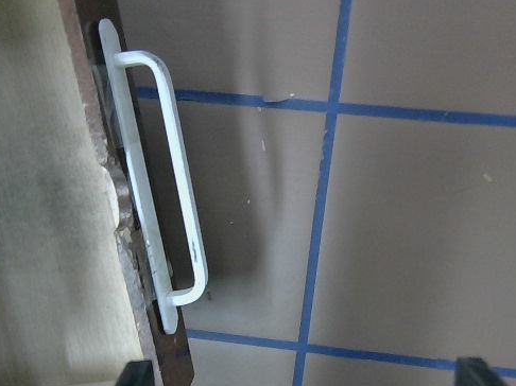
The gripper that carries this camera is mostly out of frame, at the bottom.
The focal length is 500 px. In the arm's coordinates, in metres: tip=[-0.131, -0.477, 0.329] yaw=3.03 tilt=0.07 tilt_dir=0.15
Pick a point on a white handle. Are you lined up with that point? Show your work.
White handle: at (118, 60)
Going straight down, the gripper lands at: (310, 215)
Gap right in the picture: about -0.115 m
Gap up in the picture: about 0.121 m
Picture right, in the arm's axes = (cos(yaw), sin(yaw)) = (cos(3.03), sin(3.03)) = (-0.994, 0.111)
Picture up, in the arm's axes = (-sin(yaw), cos(yaw)) = (-0.111, -0.994)
Move = gap right * picture right + gap up * picture up = -0.115 * (-0.994, 0.111) + 0.121 * (-0.111, -0.994) = (0.101, -0.133) m
New position = tip + move = (-0.131, -0.477) + (0.101, -0.133) = (-0.030, -0.610) m
Length of the move = sqrt(0.101^2 + (-0.133)^2) = 0.167 m
Lined up (within 0.02 m)? 0.167 >= 0.02, so no
